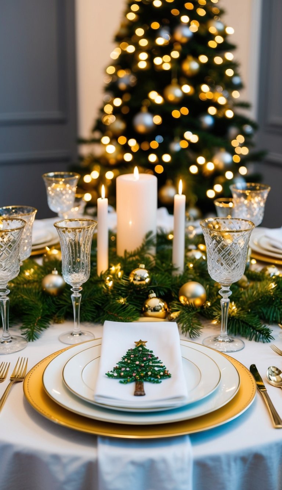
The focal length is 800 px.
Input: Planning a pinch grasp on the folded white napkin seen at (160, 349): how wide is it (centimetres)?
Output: It measures about 13.6 centimetres.
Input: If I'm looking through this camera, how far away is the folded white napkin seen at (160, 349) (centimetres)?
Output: About 122.8 centimetres from the camera.
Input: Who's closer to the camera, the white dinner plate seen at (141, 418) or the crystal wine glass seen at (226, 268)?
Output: The white dinner plate, by the look of it.
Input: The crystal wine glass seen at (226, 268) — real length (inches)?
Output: I'd guess 8.7 inches.
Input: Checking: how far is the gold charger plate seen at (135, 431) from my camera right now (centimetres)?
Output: Maybe 105.5 centimetres.
